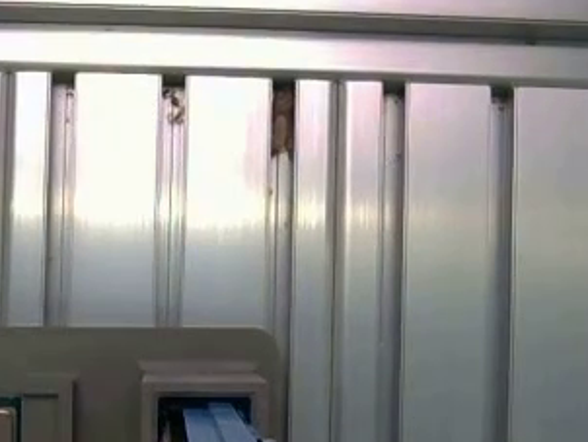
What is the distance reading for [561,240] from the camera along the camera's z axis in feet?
0.99

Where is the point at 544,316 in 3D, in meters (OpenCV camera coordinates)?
(0.090, 0.036, 0.297)

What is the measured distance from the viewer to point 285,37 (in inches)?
11.44

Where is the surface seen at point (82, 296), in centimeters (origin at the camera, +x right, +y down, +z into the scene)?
(-7.5, 2.7, 26.9)

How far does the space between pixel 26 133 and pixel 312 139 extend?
0.341ft

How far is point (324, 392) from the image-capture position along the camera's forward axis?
28.0 centimetres

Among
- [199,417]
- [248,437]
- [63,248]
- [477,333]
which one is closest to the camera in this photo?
[248,437]

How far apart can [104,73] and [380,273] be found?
124 mm

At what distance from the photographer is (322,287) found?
28.4 cm

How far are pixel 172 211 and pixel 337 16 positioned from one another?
93 mm

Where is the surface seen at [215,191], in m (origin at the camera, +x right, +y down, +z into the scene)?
(-0.029, -0.010, 0.281)

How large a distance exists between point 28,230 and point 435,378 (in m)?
0.16

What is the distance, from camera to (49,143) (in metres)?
0.27

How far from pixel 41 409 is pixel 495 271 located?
0.17 m

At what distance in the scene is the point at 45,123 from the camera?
0.896 feet

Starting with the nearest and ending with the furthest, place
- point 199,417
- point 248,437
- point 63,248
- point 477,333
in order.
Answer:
1. point 248,437
2. point 199,417
3. point 63,248
4. point 477,333

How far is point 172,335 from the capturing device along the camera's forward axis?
0.26 m

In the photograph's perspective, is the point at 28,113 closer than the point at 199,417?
No

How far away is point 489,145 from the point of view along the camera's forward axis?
0.984 ft

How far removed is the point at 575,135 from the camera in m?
0.30

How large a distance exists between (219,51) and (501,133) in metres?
0.11

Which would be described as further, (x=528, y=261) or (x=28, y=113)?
(x=528, y=261)

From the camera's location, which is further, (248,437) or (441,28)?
(441,28)
